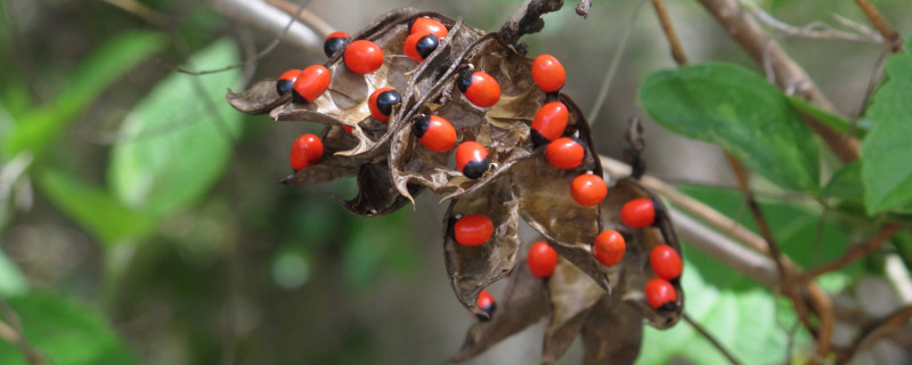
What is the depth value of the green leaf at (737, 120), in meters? approximately 0.175 meters
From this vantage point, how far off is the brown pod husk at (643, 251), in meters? approximately 0.154 meters
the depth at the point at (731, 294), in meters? approximately 0.223 meters
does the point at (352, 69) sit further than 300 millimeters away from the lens no
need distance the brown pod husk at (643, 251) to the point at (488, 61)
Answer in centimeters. approximately 4.3 centimeters
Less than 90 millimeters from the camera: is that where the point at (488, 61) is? no
